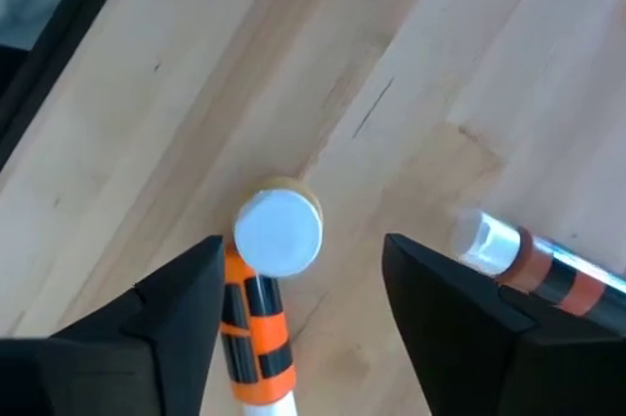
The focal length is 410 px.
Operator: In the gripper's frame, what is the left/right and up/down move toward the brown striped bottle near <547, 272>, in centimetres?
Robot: The gripper should go 11.9cm right and 5.1cm down.
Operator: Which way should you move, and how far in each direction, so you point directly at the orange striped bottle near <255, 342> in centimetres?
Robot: You'd go 1.9cm left and 8.1cm down.
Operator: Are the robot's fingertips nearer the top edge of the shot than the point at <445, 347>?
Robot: Yes.
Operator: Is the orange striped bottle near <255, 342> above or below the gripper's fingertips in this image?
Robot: In the image, the orange striped bottle near <255, 342> is below the gripper's fingertips.
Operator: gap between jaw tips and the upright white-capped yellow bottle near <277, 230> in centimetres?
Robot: About 1.9cm straight-line.
